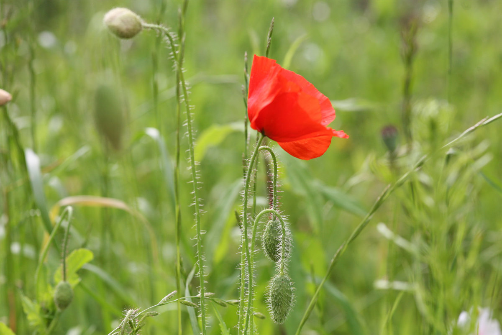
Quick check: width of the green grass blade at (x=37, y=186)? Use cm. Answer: 0.8cm
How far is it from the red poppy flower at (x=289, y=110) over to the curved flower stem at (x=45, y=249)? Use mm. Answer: 175mm
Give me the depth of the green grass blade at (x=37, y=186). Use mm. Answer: 489mm
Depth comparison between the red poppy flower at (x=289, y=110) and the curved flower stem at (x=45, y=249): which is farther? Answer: the curved flower stem
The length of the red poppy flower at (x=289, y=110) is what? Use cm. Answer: 5.7cm
